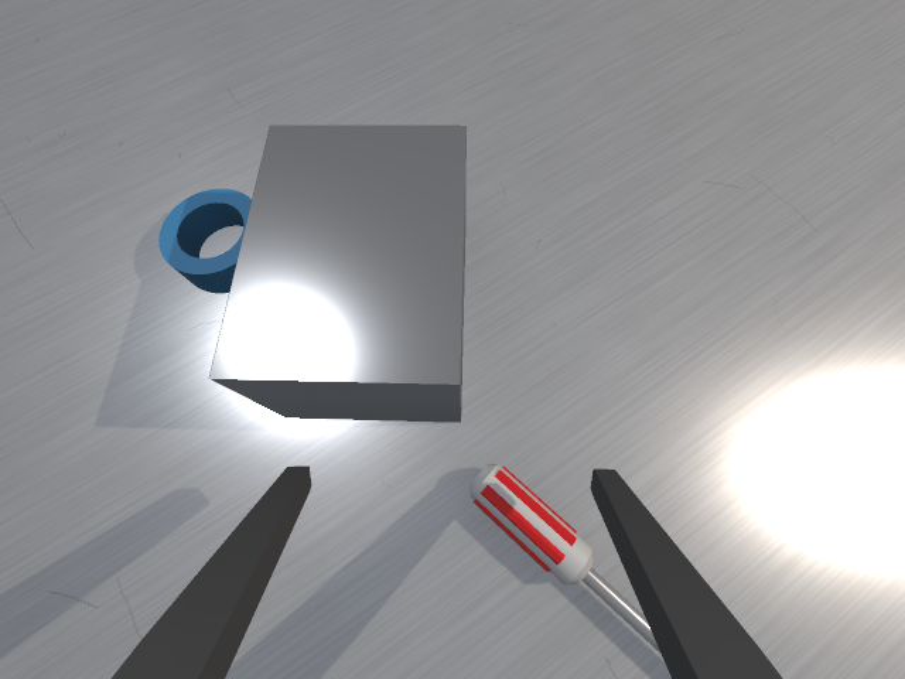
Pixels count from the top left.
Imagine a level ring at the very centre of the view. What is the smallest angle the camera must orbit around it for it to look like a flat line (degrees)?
69
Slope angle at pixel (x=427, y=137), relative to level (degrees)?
0
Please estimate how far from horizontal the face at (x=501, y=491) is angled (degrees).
7
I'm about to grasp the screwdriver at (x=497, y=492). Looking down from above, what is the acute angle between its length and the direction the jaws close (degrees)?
42
